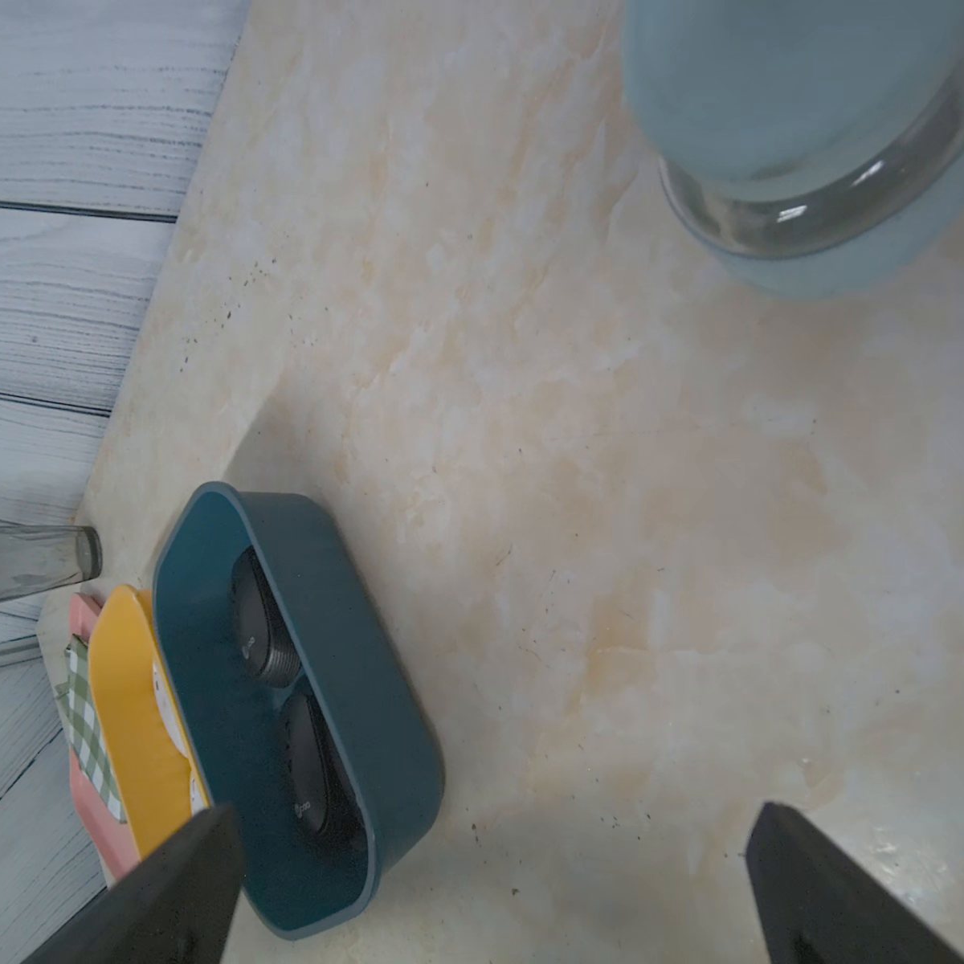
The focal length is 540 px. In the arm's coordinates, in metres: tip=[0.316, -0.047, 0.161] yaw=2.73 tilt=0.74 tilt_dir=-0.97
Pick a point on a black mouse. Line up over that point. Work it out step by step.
Black mouse: pixel (329, 821)
Where the gripper would land: (732, 616)
Error right in the image ≈ -0.221 m
Error up in the image ≈ -0.156 m
Image right, in the arm's axes = (cos(yaw), sin(yaw)) = (cos(2.73), sin(2.73)) = (-0.916, 0.400)
Image up, in the arm's axes = (-sin(yaw), cos(yaw)) = (-0.400, -0.916)
Move = error right × image right + error up × image up = -0.221 × (-0.916, 0.400) + (-0.156) × (-0.400, -0.916) = (0.265, 0.054) m
Goal = tip + move = (0.316, -0.047) + (0.265, 0.054) = (0.581, 0.007) m
Length of the move = √(0.265² + 0.054²) = 0.270 m
Lined up already (within 0.02 m)? 0.270 ≥ 0.02, so no
